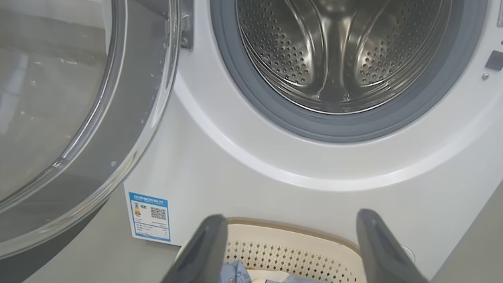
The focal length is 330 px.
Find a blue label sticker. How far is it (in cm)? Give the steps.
Position in the image: (150, 208)
Opposite edges: (132, 218), (168, 216)
Span in pixels = √((168 − 132)² + (218 − 216)²) = 36 px
Physical span ≈ 6.4 cm
Depth = focal length × physical span ÷ span in pixels = 330 × 6.4 ÷ 36 = 58.7 cm
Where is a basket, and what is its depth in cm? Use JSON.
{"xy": [314, 255], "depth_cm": 56.4}
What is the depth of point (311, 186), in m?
0.514
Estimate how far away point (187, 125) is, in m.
0.461
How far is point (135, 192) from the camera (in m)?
0.532
